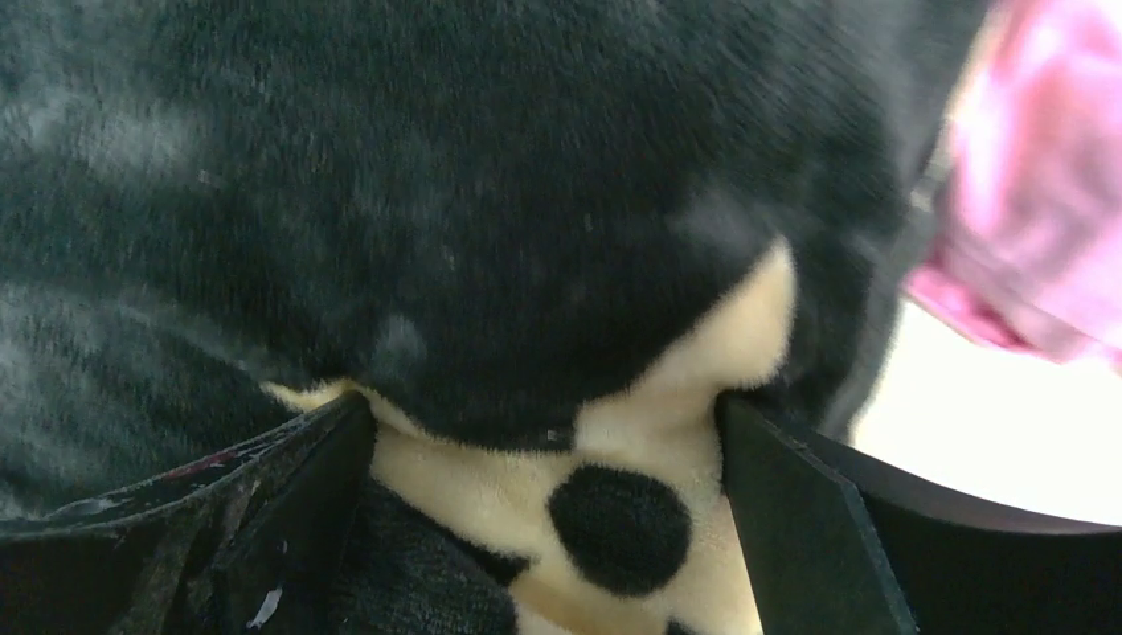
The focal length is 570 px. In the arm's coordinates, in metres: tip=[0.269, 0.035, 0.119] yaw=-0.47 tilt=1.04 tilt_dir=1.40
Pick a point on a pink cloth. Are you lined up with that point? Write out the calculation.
Pink cloth: pixel (1018, 281)
Spot straight below the gripper: (546, 400)
Error right in the image ≈ 0.116 m
Error up in the image ≈ 0.034 m
Image right, in the arm's axes = (cos(yaw), sin(yaw)) = (cos(-0.47), sin(-0.47)) = (0.892, -0.453)
Image up, in the arm's axes = (-sin(yaw), cos(yaw)) = (0.453, 0.892)
Move = error right · image right + error up · image up = 0.116 · (0.892, -0.453) + 0.034 · (0.453, 0.892) = (0.119, -0.022) m
Target = tip + move = (0.269, 0.035) + (0.119, -0.022) = (0.388, 0.013) m
Distance to move = √(0.119² + (-0.022)²) = 0.121 m
Lined up (within 0.02 m)? 0.121 ≥ 0.02, so no
